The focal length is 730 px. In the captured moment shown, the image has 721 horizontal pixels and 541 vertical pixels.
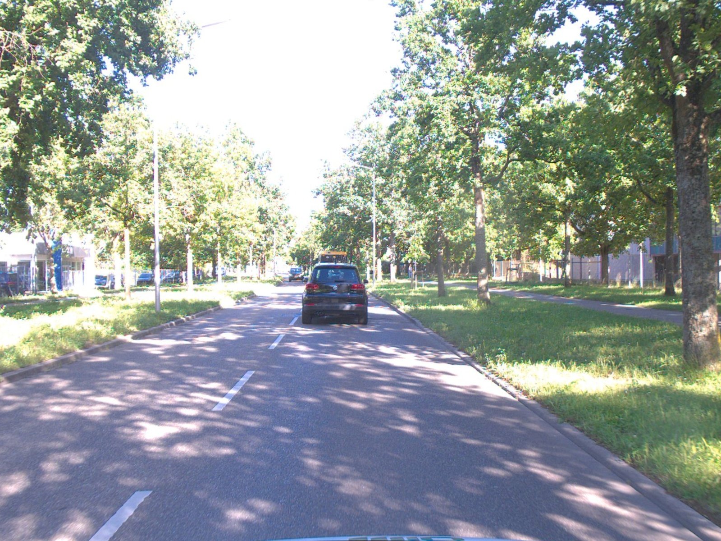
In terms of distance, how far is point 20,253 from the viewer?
224 feet

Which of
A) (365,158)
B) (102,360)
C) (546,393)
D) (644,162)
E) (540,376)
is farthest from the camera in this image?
(365,158)

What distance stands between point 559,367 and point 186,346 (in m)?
7.93

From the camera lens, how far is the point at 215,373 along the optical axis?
1072 centimetres

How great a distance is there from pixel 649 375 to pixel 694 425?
10.4 ft

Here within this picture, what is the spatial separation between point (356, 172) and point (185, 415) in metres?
49.8

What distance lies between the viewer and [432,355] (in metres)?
13.1

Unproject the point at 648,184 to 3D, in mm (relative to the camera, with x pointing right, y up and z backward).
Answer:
(11176, 3166, -28089)

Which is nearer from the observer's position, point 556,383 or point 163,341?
point 556,383

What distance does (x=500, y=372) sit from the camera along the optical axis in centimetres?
1039

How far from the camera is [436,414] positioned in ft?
25.3

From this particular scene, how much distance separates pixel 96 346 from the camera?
14753 mm

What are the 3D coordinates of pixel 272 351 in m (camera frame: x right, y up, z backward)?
(-1.61, -1.41, -13.34)

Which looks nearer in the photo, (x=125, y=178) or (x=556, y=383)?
(x=556, y=383)

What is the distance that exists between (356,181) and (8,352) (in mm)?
44643

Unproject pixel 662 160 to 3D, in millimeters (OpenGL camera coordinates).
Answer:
(10096, 3500, -24233)

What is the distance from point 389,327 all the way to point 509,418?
11587 millimetres

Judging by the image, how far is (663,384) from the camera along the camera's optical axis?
28.1 ft

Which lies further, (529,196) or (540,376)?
(529,196)

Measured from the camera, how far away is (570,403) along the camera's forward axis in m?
7.69

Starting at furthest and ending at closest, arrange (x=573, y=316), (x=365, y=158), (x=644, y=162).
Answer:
(x=365, y=158) → (x=644, y=162) → (x=573, y=316)

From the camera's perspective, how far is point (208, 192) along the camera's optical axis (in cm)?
3669

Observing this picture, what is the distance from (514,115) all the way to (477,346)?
13472mm
